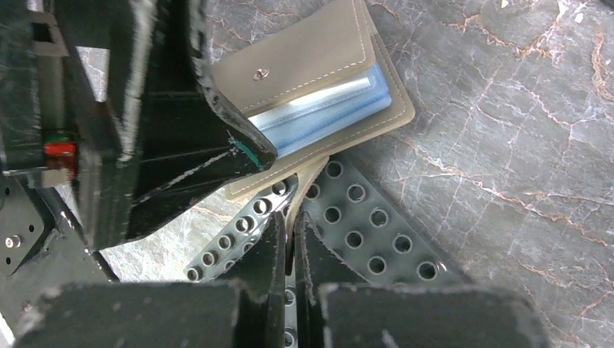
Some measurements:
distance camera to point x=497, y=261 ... 17.4 cm
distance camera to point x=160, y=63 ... 8.1 cm
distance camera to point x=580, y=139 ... 16.3 cm
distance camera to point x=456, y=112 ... 17.9 cm
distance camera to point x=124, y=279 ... 25.0 cm
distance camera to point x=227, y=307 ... 3.3 cm
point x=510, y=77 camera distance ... 17.1 cm
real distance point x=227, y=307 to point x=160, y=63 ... 6.8 cm
